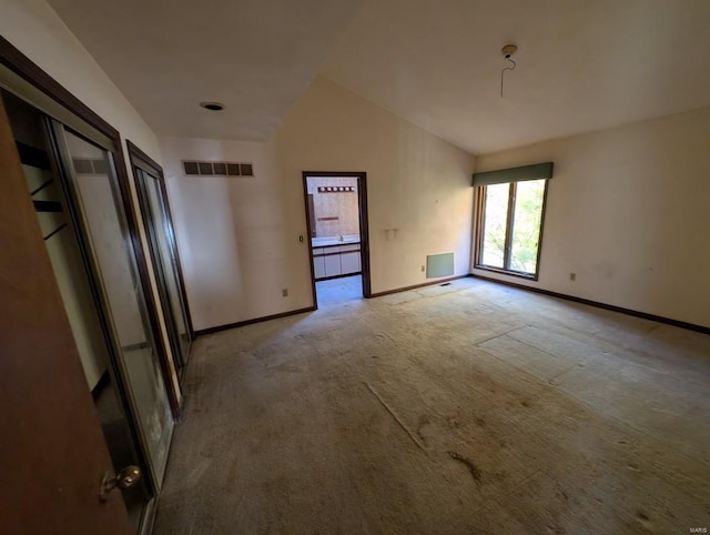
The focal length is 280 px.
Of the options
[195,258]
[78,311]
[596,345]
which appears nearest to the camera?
[78,311]

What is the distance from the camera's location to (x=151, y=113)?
88.5 inches

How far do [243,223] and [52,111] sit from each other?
238cm

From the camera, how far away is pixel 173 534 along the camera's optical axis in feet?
4.33

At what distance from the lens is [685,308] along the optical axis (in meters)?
2.99

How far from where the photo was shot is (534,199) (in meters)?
4.26

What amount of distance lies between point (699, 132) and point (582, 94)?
117 centimetres

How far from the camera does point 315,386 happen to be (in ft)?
7.70

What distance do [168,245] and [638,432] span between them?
4007 millimetres

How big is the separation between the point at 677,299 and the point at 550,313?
3.81 feet

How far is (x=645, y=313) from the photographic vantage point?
3281mm

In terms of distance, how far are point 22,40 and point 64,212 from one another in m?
0.58

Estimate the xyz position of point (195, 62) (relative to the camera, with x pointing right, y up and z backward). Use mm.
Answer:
(-888, 1142, -1556)

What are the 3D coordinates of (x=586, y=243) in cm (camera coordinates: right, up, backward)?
(306, 32, -369)

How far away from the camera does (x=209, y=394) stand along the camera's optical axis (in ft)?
7.58

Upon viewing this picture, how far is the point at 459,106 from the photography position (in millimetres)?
3416

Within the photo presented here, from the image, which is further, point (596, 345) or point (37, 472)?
point (596, 345)

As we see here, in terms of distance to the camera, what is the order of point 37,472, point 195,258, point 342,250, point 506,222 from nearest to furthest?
point 37,472 → point 195,258 → point 506,222 → point 342,250

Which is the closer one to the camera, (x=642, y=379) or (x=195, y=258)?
(x=642, y=379)

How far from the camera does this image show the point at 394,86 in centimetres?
333

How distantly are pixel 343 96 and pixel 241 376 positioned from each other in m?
3.57

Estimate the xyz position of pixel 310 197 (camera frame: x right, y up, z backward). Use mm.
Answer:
(-944, 1480, -5859)
